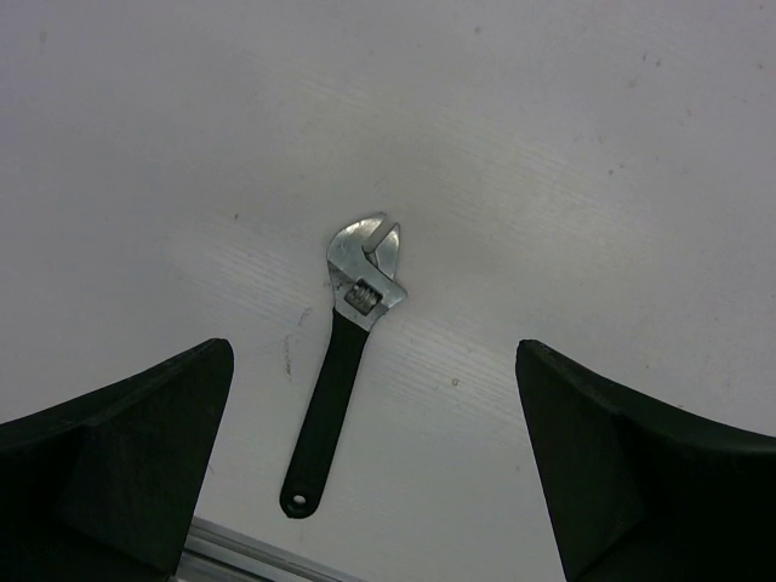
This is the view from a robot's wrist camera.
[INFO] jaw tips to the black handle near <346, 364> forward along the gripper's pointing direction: 6 cm
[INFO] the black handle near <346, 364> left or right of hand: left
